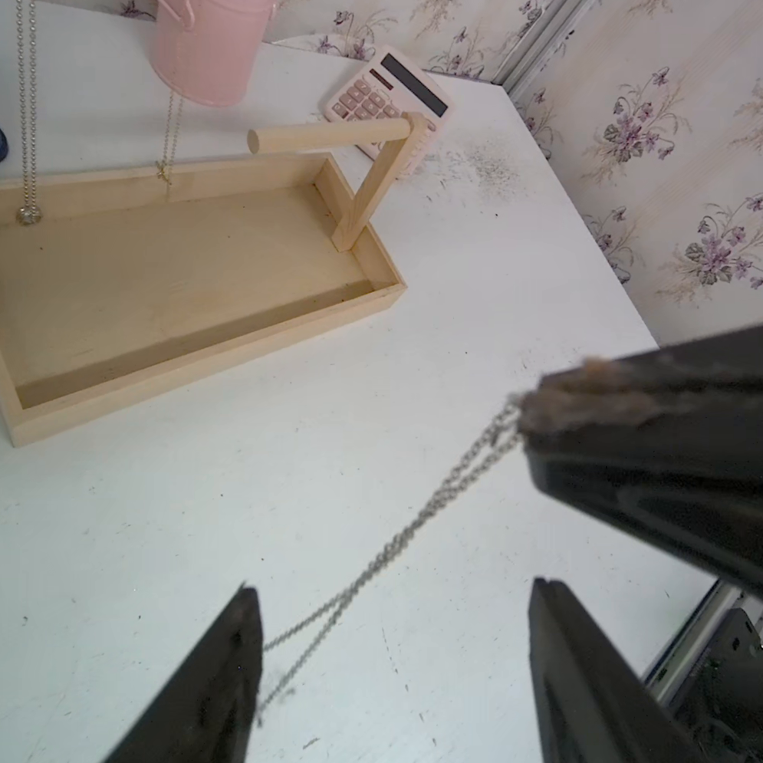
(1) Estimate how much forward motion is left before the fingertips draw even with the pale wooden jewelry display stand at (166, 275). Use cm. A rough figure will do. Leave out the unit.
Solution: 30
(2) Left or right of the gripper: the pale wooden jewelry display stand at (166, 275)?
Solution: left
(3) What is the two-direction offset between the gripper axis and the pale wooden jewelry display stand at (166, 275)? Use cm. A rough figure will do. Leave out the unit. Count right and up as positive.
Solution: -18, -6
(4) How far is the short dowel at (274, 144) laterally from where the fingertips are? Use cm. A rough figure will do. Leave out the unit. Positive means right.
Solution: -8
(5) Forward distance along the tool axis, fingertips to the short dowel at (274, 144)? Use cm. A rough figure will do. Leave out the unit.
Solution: 26
